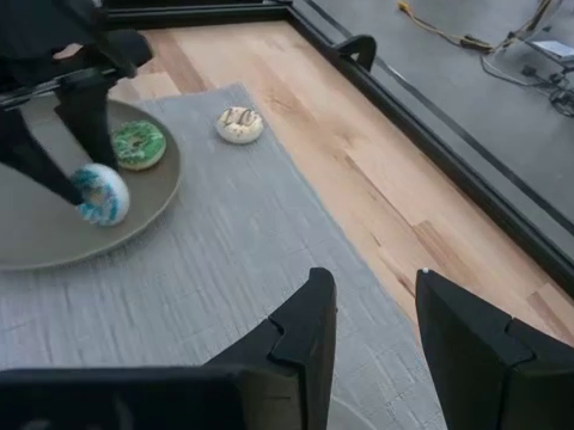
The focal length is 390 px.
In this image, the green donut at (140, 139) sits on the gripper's left.
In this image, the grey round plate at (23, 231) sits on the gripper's left.
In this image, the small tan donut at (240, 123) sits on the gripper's left.
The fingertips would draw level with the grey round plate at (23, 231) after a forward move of 17 cm.
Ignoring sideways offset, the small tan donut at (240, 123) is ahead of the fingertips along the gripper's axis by 32 cm.
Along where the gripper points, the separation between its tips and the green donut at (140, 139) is 26 cm.
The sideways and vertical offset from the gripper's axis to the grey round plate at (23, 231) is 25 cm to the left and 6 cm down.
